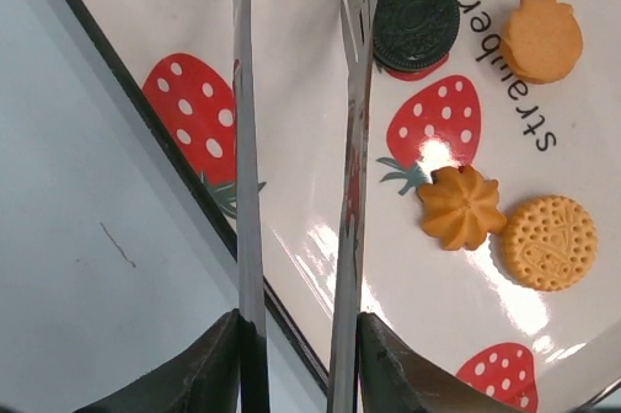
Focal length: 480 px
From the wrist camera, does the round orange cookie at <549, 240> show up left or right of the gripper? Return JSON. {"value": "right"}
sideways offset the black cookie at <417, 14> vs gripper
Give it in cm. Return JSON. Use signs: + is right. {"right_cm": 5.4}
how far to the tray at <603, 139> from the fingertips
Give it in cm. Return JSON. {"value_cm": 20.3}
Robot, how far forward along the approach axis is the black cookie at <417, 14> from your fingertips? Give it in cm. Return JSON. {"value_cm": 14.8}
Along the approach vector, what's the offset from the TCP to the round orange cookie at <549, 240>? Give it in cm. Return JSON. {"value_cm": 8.0}
